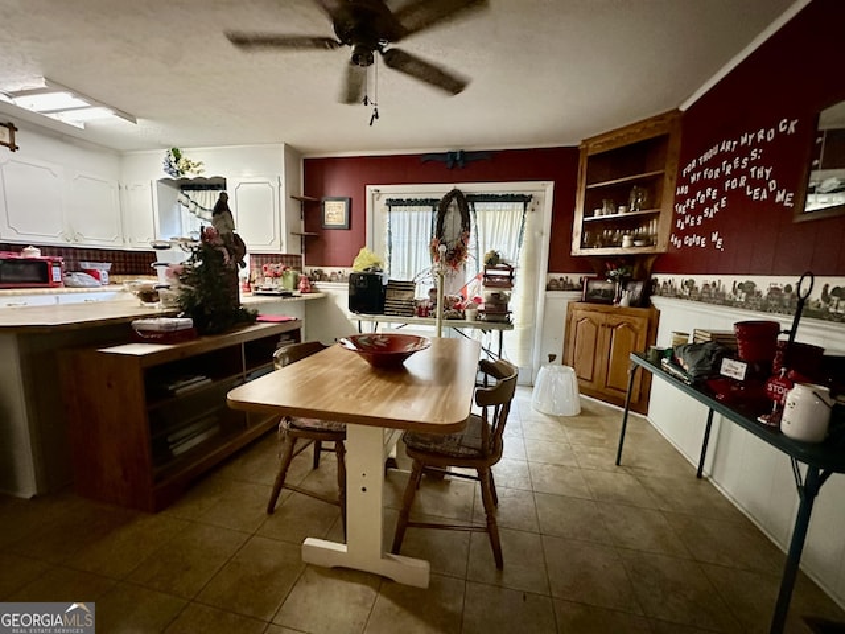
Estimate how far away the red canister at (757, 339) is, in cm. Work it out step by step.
Edges: (734, 331), (780, 331)
Physical size ≈ 16.8 cm
Apparent size = 780 - 734 = 46 px
Focal length ≈ 340 px
Depth = focal length * physical size / apparent size = 340 * 16.8 / 46 = 124.2 cm
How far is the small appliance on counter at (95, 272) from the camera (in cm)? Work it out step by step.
Edges: (79, 266), (111, 266)
Physical size ≈ 36.2 cm
Apparent size = 111 - 79 = 32 px
Depth = focal length * physical size / apparent size = 340 * 36.2 / 32 = 384.6 cm
